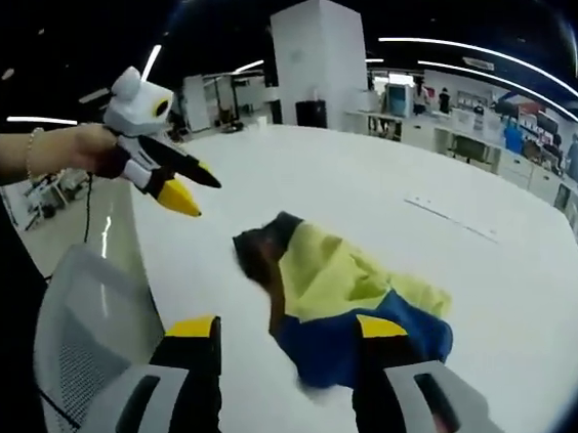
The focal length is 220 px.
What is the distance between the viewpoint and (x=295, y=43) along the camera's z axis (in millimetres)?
2441

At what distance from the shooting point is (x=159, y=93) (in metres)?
0.197

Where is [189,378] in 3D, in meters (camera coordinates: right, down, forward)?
(-0.033, 0.054, 0.052)

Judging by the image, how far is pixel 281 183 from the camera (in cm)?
63.6

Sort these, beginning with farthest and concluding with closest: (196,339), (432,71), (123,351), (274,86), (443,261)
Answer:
(432,71), (274,86), (443,261), (123,351), (196,339)

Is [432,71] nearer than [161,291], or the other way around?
[161,291]

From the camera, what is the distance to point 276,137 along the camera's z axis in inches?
47.27

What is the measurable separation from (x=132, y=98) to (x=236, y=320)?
0.312 metres

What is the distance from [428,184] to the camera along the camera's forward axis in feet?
1.862

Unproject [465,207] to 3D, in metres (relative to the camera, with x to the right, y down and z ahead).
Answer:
(0.479, -0.030, 0.445)

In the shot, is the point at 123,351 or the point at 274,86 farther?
the point at 274,86

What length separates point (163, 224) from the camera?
50.3cm

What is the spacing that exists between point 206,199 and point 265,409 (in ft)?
1.815

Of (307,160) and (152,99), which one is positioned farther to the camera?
(307,160)

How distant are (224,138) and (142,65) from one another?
15.073ft

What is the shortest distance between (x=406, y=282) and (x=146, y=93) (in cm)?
41.4

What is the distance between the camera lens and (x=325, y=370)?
174 mm

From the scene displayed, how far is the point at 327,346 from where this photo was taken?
0.186 meters

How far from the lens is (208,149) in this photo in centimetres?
116.9

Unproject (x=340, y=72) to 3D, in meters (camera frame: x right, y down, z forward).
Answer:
(0.724, -2.020, 2.484)

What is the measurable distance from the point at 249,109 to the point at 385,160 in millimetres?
6059

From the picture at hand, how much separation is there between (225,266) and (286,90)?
336.9 centimetres

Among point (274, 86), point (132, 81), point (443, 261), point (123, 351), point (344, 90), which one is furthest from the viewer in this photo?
point (274, 86)
